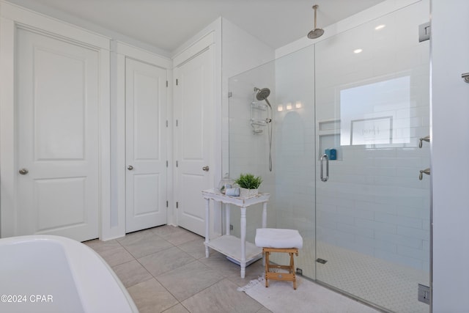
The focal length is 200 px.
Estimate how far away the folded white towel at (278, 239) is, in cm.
157.0
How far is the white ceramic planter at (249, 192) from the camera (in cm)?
186.8
